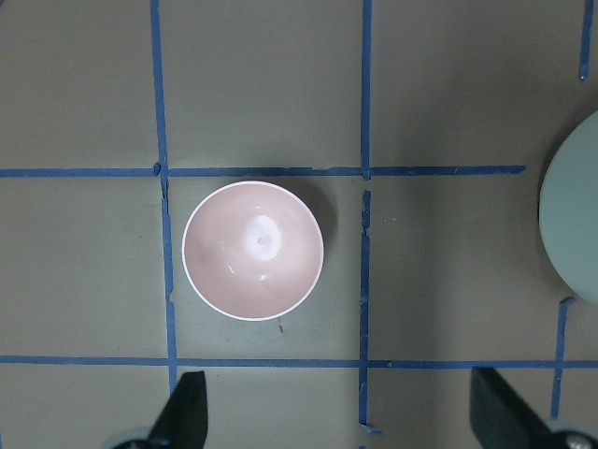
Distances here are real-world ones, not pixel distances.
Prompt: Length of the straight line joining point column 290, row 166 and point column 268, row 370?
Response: 256 millimetres.

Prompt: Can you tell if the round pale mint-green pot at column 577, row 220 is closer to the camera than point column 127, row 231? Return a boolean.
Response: True

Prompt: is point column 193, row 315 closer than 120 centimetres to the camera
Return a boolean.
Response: True

